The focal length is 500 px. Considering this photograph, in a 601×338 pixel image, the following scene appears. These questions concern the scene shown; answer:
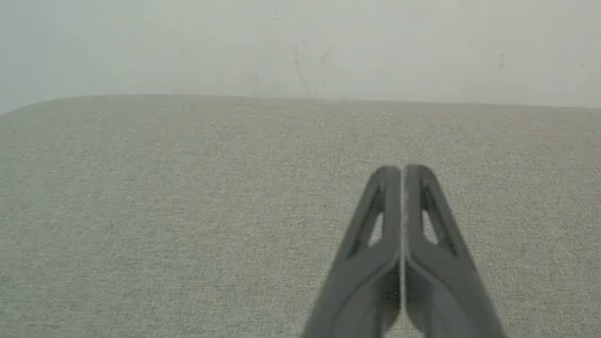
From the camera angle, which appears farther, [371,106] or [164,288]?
[371,106]

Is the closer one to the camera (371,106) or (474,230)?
(474,230)

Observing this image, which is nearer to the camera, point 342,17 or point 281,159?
point 281,159

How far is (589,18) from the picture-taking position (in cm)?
55.0

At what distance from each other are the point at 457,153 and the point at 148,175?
0.23 metres

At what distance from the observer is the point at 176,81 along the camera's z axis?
27.97 inches

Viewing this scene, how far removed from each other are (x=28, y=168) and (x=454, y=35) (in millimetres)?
454

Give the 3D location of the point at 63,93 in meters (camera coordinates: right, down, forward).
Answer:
(-0.311, -0.105, 0.750)

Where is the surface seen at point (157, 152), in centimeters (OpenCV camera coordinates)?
(-11.1, -1.5, 43.8)

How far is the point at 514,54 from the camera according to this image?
0.60 m

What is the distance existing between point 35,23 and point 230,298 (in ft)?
1.80

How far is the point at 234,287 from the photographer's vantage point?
0.30 meters

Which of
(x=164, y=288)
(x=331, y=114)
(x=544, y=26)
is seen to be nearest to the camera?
(x=164, y=288)

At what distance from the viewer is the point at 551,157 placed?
36.8 centimetres

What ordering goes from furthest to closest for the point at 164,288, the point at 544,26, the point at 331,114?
the point at 544,26
the point at 331,114
the point at 164,288

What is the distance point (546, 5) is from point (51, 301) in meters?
0.55

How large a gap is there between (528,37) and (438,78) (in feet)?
0.42

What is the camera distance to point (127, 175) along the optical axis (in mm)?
412

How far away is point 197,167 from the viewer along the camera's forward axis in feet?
1.34

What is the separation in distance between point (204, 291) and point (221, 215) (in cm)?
6.5

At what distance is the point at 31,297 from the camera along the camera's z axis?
1.051 feet

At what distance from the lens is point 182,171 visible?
40.7 centimetres

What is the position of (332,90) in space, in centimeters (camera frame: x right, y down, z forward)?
(4.1, -10.6, 67.8)
